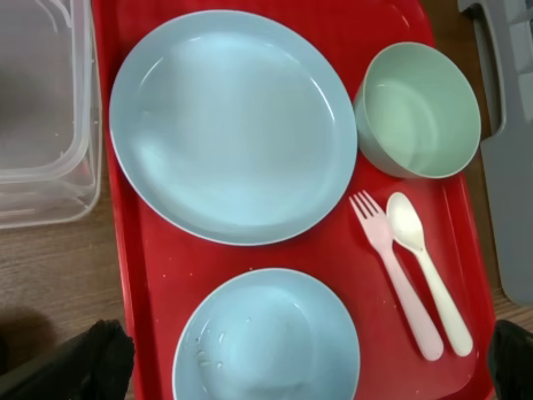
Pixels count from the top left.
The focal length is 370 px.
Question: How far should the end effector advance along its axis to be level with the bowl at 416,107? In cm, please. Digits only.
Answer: 29.9

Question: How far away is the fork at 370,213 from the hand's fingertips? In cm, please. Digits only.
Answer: 23.3

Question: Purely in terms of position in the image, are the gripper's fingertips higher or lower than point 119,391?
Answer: higher

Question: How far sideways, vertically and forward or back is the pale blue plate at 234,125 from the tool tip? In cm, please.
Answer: 6.0 left, 0.0 up, 22.5 forward

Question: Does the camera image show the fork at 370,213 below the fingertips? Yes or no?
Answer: no

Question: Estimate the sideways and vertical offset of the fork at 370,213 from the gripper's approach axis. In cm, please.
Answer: 5.2 right, 7.3 down

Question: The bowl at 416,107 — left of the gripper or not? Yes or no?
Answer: no

